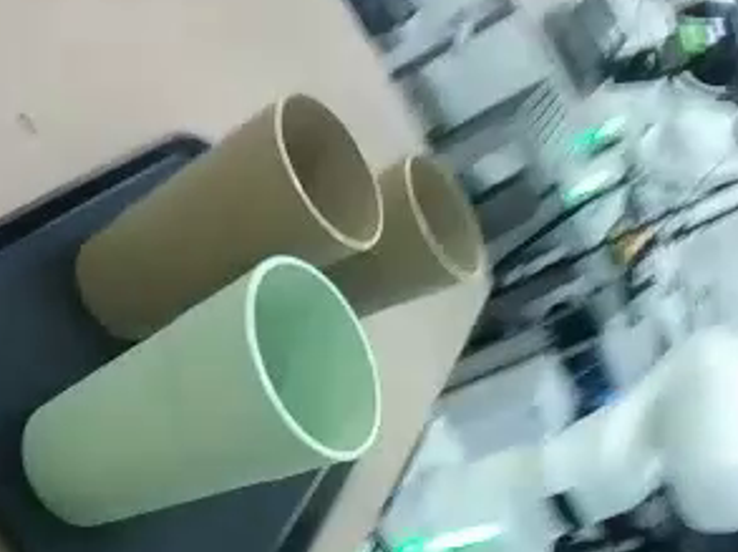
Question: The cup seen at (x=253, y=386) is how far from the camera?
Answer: Approx. 12.6 inches

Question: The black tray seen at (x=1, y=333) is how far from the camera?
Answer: Approx. 15.8 inches

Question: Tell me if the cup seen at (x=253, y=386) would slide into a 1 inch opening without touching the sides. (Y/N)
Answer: N

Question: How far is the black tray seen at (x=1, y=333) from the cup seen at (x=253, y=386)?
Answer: Approx. 6.6 inches

